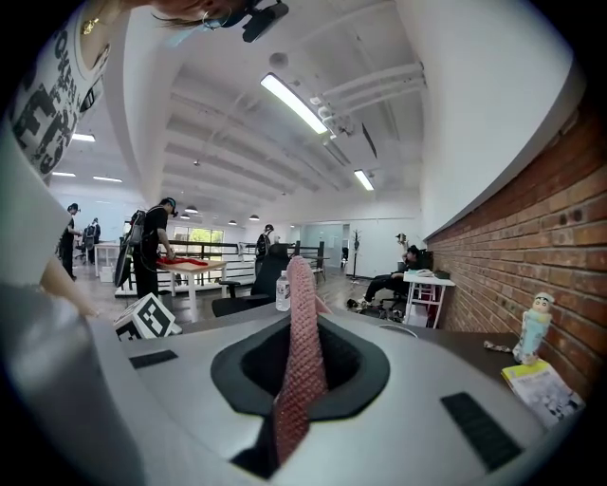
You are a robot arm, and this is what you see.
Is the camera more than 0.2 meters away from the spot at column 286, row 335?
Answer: no
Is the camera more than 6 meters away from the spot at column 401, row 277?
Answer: no
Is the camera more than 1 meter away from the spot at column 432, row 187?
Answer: yes
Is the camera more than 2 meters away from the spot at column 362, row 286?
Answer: yes
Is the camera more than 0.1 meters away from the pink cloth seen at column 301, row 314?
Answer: no
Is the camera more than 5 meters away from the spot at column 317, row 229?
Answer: yes
